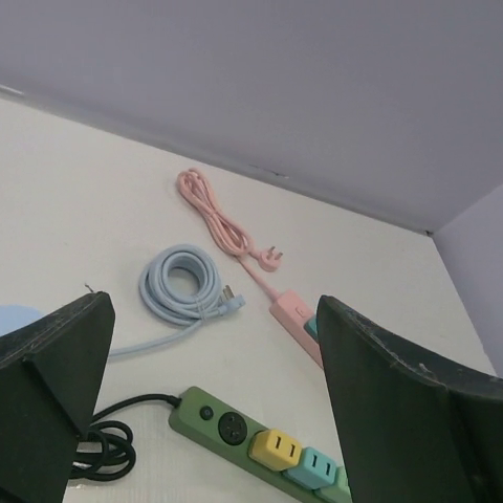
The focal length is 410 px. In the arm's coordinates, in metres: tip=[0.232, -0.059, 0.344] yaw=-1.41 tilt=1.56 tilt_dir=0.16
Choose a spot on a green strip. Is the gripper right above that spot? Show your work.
Green strip: pixel (213, 429)
Where the gripper would land: (62, 467)
Error right in the image ≈ 0.146 m
Error up in the image ≈ 0.050 m
Image right, in the arm's axes = (cos(yaw), sin(yaw)) = (cos(-1.41), sin(-1.41)) = (0.160, -0.987)
Image up, in the arm's axes = (-sin(yaw), cos(yaw)) = (0.987, 0.160)
Move = error right · image right + error up · image up = 0.146 · (0.160, -0.987) + 0.050 · (0.987, 0.160) = (0.073, -0.136) m
Goal = tip + move = (0.232, -0.059) + (0.073, -0.136) = (0.305, -0.195) m
Length of the move = √(0.073² + (-0.136)²) = 0.154 m
Lined up (within 0.02 m)? 0.154 ≥ 0.02, so no
